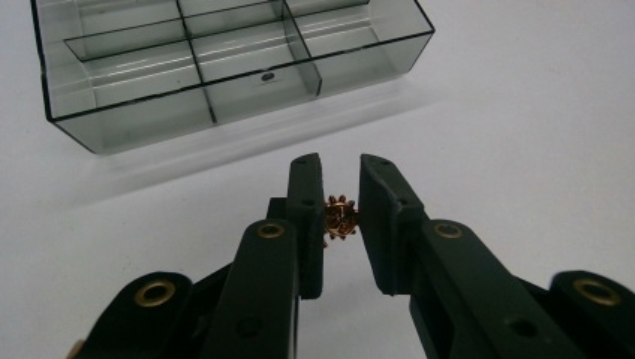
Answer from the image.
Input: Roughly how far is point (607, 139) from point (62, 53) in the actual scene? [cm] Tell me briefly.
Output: The Euclidean distance from point (607, 139) to point (62, 53) measures 32.3 cm.
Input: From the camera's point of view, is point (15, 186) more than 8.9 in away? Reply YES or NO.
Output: NO.
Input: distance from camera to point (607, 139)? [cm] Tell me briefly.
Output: Point (607, 139) is at a depth of 21.2 cm.
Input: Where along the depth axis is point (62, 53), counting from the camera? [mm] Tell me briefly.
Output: Relative to the camera, point (62, 53) sits at a depth of 157 mm.
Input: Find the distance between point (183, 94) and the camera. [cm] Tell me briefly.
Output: Along the camera's viewing axis, point (183, 94) is 14.2 cm out.
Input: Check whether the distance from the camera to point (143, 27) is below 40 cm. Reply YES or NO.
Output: YES.
